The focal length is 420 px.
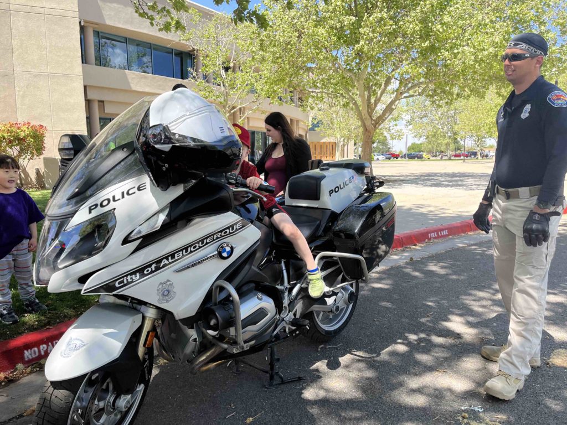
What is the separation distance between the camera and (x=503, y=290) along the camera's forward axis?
319 cm

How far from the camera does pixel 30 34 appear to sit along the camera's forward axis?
1405 centimetres

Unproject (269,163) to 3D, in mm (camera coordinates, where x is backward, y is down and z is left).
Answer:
(-4578, -534, 154)

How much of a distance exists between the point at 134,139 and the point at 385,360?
2.50 m

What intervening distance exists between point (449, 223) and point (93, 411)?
753cm

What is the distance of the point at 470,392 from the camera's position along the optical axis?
9.39 ft

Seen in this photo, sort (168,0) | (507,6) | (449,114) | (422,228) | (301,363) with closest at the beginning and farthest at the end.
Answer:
1. (301,363)
2. (168,0)
3. (422,228)
4. (507,6)
5. (449,114)

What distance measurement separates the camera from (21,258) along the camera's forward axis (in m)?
3.89

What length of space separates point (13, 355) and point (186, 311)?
74.0 inches

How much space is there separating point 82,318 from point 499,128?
3025 mm

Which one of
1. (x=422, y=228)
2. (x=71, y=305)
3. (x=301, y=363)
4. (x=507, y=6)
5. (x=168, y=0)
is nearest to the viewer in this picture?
(x=301, y=363)

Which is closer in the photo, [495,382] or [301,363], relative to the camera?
[495,382]

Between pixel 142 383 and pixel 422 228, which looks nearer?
pixel 142 383

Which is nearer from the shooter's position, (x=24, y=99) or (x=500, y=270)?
(x=500, y=270)

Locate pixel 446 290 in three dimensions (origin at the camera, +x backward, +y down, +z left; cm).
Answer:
(-483, 90, -187)

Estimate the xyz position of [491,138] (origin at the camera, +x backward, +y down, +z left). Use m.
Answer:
(-58.06, -10.28, -28.79)

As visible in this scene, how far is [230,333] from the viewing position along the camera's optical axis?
236 cm

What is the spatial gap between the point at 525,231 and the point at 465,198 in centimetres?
1124

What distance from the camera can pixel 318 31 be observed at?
1433cm

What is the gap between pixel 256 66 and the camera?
20281mm

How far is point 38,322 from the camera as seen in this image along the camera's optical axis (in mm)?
3758

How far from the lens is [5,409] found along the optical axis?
2707 millimetres

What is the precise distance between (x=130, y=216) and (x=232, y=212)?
0.65m
